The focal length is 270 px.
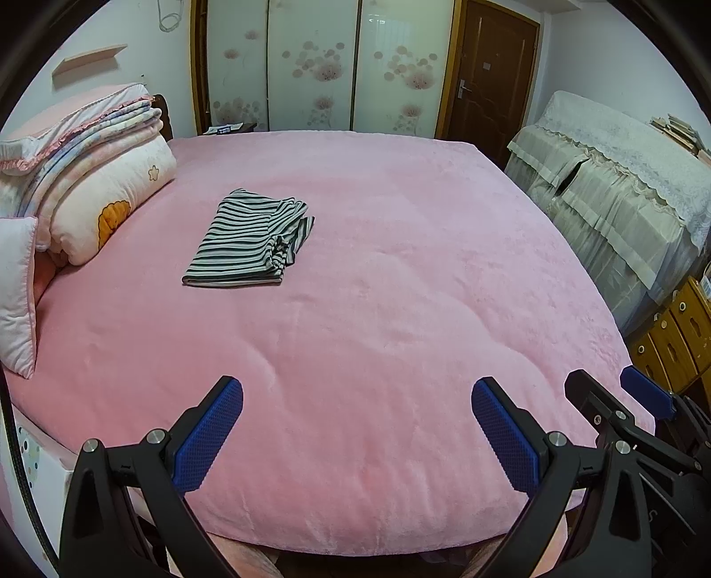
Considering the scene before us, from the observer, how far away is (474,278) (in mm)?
544

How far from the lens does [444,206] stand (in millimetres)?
768

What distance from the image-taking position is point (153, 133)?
2.224ft

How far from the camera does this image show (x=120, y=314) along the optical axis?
42.3 centimetres

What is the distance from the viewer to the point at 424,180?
0.908m

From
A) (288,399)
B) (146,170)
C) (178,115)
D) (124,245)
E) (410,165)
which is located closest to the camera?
(288,399)

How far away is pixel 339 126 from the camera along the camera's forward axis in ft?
6.392

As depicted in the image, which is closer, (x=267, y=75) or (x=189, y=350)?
(x=189, y=350)

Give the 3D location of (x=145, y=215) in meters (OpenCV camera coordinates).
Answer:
(-0.712, -0.293, 0.695)

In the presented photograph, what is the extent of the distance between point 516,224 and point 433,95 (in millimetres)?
1723

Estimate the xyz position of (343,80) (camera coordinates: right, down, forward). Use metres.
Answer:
(-0.090, -1.747, 1.637)

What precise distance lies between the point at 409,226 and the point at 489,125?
2.726 meters

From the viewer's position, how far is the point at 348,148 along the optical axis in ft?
3.810

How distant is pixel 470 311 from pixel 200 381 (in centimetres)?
48.0

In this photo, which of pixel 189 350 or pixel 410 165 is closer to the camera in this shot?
pixel 189 350

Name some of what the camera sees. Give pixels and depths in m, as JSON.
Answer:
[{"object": "small black-and-white striped garment", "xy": [249, 240], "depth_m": 0.527}, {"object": "pink bed cover", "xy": [378, 267], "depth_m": 0.545}]

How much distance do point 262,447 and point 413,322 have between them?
1.009 ft

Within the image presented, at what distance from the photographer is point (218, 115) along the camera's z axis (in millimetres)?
1817
